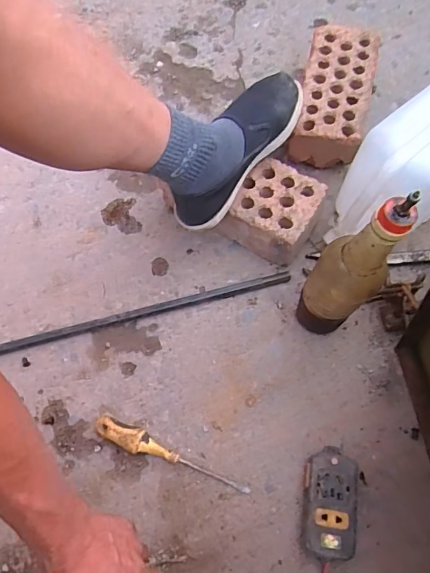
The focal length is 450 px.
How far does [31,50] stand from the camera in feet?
1.139

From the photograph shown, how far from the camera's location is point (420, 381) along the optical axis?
0.591m

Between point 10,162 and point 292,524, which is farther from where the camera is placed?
point 10,162

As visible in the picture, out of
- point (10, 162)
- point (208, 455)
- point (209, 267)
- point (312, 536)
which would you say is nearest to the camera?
point (312, 536)

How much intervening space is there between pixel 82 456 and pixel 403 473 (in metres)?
0.422

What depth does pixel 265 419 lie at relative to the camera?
618 millimetres

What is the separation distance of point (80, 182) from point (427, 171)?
0.540 meters

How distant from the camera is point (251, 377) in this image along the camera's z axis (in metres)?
0.640

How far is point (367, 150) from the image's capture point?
569 mm

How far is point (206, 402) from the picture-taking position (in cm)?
63.0

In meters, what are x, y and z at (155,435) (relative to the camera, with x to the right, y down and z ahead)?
(-0.080, 0.201, 0.613)

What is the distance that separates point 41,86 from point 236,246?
0.408 metres

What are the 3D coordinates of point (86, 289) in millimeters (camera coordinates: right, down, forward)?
(-197, 4, 696)

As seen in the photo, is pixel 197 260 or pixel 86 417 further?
pixel 197 260

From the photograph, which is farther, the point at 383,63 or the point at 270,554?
the point at 383,63

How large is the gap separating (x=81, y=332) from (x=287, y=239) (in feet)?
1.081

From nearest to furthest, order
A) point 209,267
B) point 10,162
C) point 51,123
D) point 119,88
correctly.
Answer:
1. point 51,123
2. point 119,88
3. point 209,267
4. point 10,162

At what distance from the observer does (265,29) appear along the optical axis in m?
0.950

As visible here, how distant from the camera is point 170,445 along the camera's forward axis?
1.998 ft

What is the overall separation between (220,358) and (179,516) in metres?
0.208

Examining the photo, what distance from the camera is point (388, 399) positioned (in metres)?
0.625

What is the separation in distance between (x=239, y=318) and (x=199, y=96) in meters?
0.463

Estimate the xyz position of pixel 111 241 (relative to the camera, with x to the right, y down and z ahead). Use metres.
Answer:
(-0.168, -0.073, 0.731)
